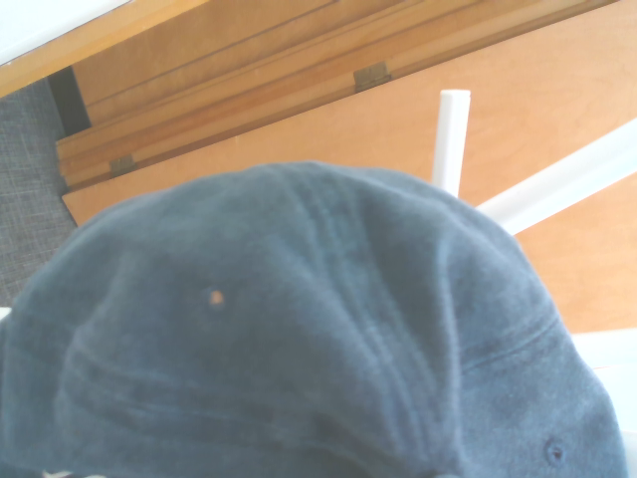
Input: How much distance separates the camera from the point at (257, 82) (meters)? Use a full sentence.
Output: The depth of the point at (257, 82) is 1.71 m.
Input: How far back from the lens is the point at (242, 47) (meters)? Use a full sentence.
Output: From where the picture was taken, the point at (242, 47) is about 1.71 m away.
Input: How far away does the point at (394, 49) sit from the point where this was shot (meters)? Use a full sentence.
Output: The depth of the point at (394, 49) is 1.56 m.
